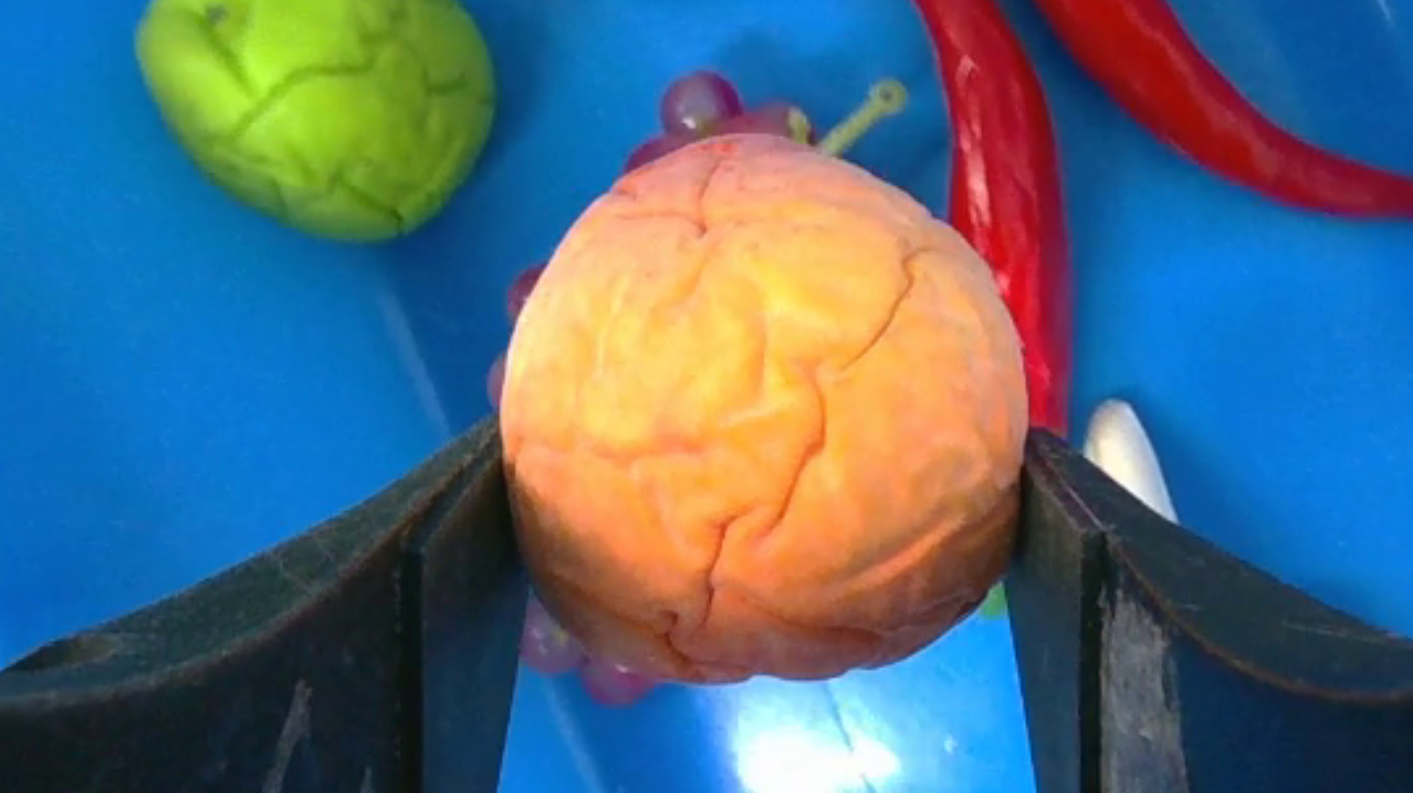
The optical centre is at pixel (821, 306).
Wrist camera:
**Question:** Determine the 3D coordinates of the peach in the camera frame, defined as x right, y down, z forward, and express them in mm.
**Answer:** [-6, 6, 115]

